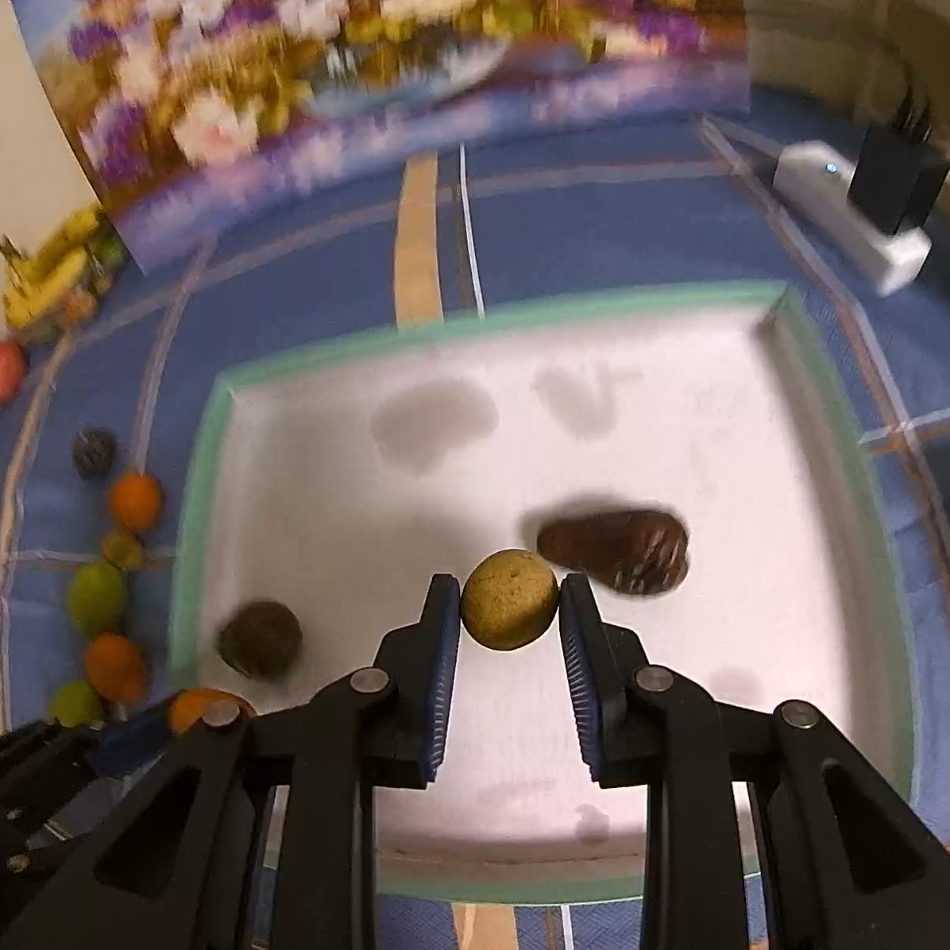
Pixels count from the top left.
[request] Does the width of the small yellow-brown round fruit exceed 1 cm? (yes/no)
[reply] yes
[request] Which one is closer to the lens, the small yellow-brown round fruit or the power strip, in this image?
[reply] the small yellow-brown round fruit
